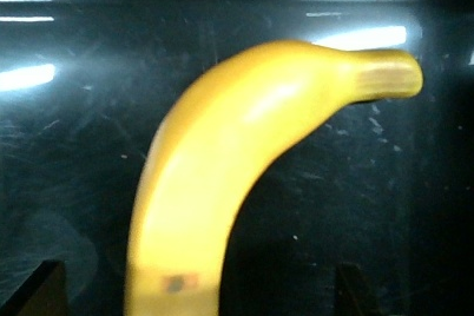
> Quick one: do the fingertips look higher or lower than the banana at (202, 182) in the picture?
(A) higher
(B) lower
(B)
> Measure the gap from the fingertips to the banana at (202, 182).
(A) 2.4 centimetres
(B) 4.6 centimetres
(B)
